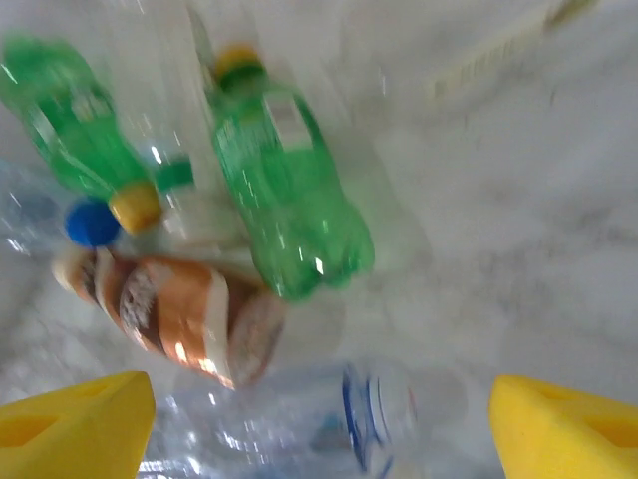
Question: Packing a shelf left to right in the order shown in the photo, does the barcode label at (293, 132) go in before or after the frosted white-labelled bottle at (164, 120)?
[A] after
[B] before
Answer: A

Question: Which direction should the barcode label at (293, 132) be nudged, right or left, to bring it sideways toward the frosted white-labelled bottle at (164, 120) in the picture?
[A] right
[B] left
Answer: B

